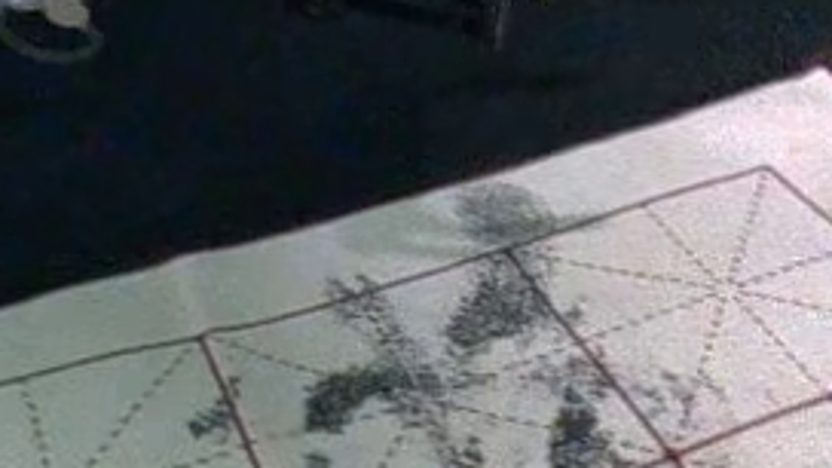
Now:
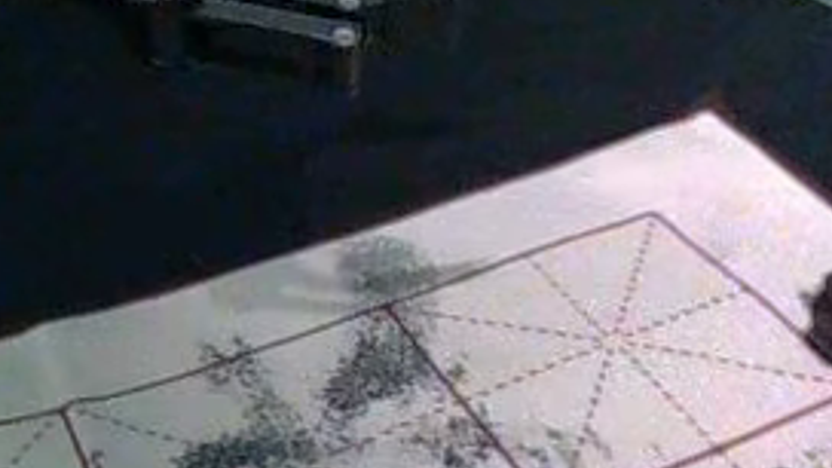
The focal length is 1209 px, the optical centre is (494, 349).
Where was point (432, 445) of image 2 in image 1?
[552, 382]
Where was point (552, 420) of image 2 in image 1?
[667, 363]
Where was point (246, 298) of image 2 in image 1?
[371, 237]
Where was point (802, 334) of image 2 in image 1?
out of view
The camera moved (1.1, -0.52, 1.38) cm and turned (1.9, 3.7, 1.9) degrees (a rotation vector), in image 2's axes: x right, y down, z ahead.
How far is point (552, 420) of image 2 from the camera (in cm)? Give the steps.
Same point in image 1: (667, 363)
Lens distortion: small
With the camera's turn undone = (667, 363) rotated by (-1.9, -3.7, -1.9) degrees = (589, 398)
Disparity in x = 589 - 552 = 37 px
Pixels from centre = 589 - 494 = 95 px
Depth = (focal length * move right - pixels from centre * move ahead) / disparity = (1209 * 1.1 - 95 * 1.38) / 37 = (1329.9 - 131.1) / 37 = 1198.8 / 37 = 32.4 cm
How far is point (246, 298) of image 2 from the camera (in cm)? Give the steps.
Same point in image 1: (371, 237)
Lens distortion: small
With the camera's turn undone = (371, 237) rotated by (-1.9, -3.7, -1.9) degrees = (289, 282)
Disparity in x = 289 - 246 = 43 px
Pixels from centre = 289 - 494 = -205 px
Depth = (focal length * move right - pixels from centre * move ahead) / disparity = (1209 * 1.1 - (-205) * 1.38) / 43 = (1329.9 - (-282.9)) / 43 = 1612.8 / 43 = 37.5 cm
